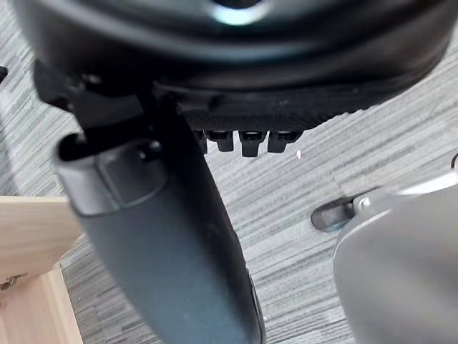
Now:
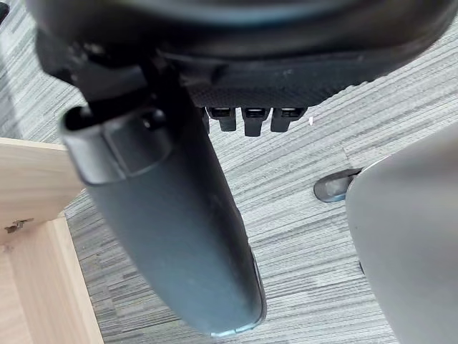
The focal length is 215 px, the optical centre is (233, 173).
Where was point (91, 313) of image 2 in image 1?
out of view
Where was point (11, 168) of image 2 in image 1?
[8, 225]
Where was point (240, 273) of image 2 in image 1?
on the gripper
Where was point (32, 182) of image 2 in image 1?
[28, 236]
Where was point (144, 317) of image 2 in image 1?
out of view
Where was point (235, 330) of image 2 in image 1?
out of view
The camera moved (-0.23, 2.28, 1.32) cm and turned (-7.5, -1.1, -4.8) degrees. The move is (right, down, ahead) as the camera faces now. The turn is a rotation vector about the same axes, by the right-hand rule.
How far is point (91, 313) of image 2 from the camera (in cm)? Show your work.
Same point in image 1: out of view, so can't triangulate
Depth: about 84.4 cm
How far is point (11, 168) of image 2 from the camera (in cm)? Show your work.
Same point in image 1: (8, 225)
Lens distortion: too large to triangulate
Depth: about 49.4 cm
